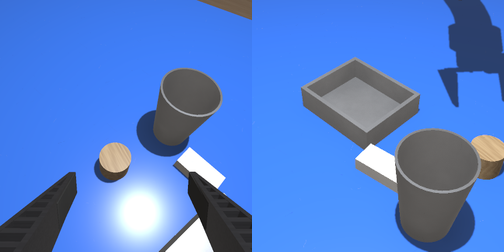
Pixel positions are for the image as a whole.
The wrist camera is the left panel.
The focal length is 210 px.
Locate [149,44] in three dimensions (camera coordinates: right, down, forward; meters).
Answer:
(0.057, -0.198, 0.510)

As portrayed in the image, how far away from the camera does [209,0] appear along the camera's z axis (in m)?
1.923

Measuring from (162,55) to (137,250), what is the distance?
1.307ft

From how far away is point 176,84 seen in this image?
13.21 inches

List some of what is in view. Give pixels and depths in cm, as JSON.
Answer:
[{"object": "cylinder", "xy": [114, 161], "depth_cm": 30.8}, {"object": "block", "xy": [199, 166], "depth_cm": 33.5}, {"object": "cup", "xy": [187, 98], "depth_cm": 35.5}]

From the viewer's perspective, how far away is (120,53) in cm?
48.3

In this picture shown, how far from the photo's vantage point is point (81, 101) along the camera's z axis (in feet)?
1.325

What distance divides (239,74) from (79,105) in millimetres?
371

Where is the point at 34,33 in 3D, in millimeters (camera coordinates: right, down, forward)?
(-211, -214, 490)

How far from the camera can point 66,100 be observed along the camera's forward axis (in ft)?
1.316

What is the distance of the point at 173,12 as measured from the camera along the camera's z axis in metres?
0.593

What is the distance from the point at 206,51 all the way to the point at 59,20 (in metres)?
0.370

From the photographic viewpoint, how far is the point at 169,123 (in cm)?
30.7

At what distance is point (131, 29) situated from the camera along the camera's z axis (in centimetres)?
53.3

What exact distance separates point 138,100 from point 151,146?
0.339ft
